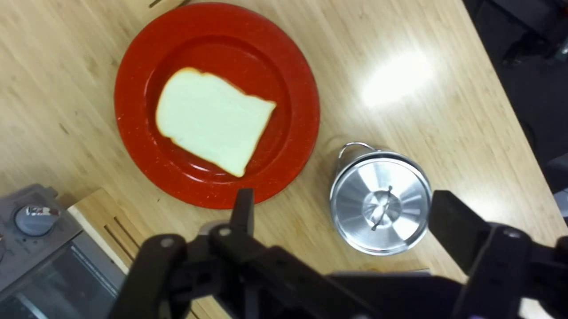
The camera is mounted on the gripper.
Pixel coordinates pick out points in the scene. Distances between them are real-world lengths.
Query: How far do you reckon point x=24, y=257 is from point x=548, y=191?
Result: 25 in
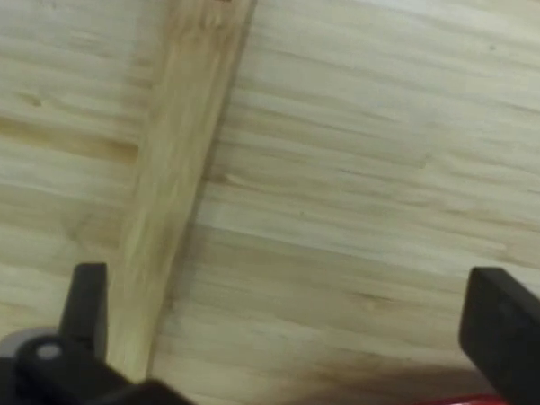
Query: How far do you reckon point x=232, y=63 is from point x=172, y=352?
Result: 4 in
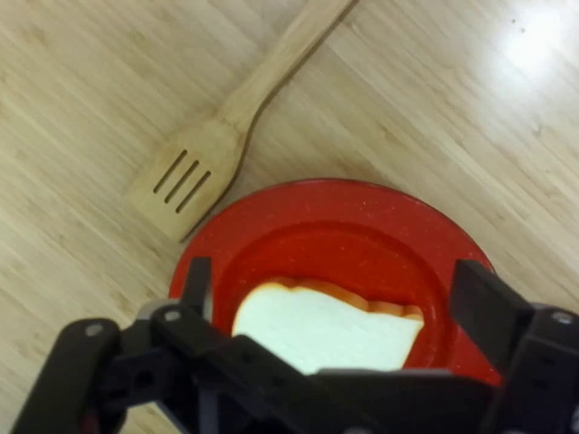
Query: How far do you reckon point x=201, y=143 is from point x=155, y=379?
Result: 9 in
